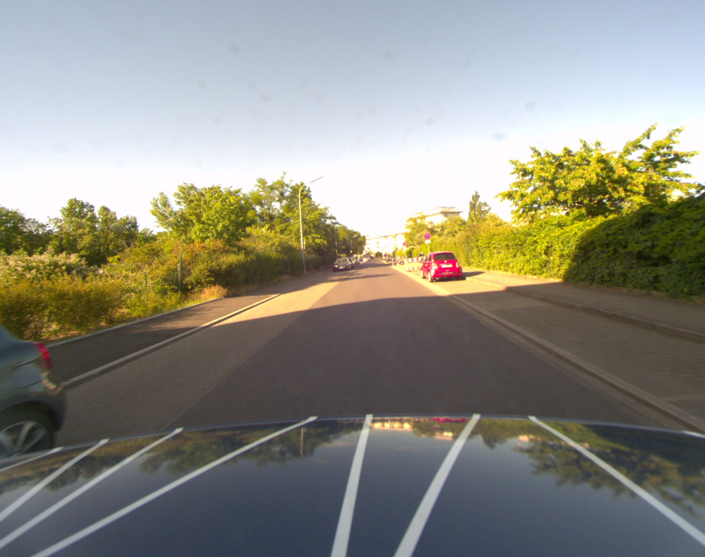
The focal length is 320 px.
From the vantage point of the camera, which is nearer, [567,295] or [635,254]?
[635,254]

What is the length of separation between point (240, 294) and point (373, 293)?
6428mm

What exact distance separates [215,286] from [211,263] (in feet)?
3.81

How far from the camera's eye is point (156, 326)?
914 cm

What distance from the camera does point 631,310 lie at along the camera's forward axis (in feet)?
20.7

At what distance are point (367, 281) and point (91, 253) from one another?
86.0 m

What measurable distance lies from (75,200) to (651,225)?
99170mm

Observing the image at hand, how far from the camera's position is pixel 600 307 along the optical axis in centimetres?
691

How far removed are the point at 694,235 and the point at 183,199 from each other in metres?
38.9

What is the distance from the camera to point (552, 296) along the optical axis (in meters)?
8.81

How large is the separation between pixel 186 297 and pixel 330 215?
35.4 meters

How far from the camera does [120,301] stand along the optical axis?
9752 millimetres

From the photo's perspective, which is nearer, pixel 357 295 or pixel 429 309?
pixel 429 309

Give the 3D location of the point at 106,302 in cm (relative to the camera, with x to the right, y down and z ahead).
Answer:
(-696, 65, 949)

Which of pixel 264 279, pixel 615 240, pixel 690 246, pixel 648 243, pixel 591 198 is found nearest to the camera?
pixel 690 246

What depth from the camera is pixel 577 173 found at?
10214mm

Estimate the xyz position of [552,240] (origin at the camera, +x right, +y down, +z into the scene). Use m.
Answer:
(6.87, -1.31, 10.42)

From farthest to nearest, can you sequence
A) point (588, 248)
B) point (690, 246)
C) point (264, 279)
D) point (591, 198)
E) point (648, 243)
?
point (264, 279)
point (591, 198)
point (588, 248)
point (648, 243)
point (690, 246)

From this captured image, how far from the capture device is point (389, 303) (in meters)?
10.7

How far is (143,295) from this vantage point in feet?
42.4

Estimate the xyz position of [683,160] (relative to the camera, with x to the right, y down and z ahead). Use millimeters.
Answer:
(10831, -3846, 9519)

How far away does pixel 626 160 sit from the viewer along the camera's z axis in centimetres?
1044
